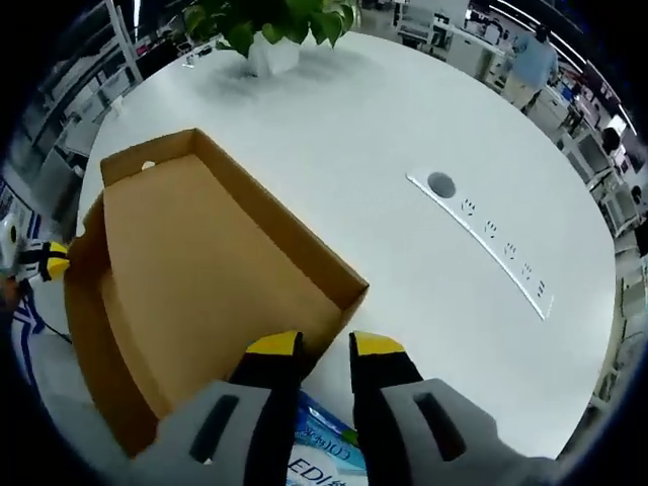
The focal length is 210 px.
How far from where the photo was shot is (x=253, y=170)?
0.838 ft

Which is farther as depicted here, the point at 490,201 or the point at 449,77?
the point at 449,77

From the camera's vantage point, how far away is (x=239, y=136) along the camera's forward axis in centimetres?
28.7

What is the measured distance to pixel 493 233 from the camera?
20.9cm

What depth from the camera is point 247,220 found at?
20.7cm

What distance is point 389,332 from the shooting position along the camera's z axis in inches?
6.96

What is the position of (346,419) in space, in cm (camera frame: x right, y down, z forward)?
(2.0, 16.7, 14.4)

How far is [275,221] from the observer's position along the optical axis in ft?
0.612

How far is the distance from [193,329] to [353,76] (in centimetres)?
50.3

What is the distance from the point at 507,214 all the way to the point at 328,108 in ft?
1.054

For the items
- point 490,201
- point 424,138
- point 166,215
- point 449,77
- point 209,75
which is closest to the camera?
point 166,215

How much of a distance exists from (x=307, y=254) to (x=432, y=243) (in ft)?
0.439

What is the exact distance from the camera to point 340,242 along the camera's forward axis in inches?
8.38

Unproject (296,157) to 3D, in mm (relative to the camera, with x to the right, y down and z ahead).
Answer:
(-37, -106, 260)

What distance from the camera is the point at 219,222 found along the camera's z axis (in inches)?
7.66

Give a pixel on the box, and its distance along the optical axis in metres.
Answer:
(203, 272), 0.164 metres

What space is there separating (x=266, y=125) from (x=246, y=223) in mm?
187

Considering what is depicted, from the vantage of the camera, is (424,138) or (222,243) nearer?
(222,243)
